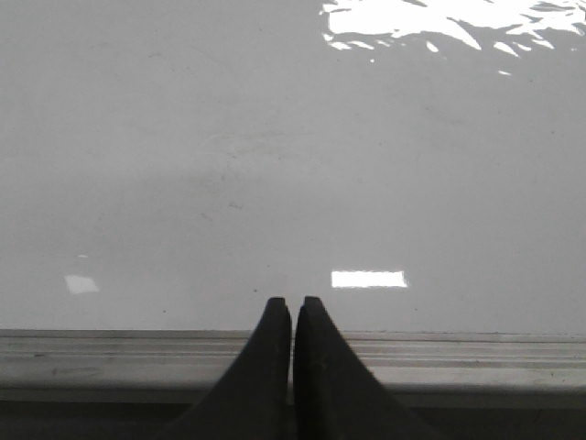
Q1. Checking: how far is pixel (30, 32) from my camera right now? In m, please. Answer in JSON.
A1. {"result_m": 0.186}

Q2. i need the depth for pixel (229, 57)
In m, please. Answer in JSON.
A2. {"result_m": 0.182}

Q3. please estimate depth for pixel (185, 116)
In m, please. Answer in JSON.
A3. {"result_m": 0.182}

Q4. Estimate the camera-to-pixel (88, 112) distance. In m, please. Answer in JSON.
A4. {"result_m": 0.183}

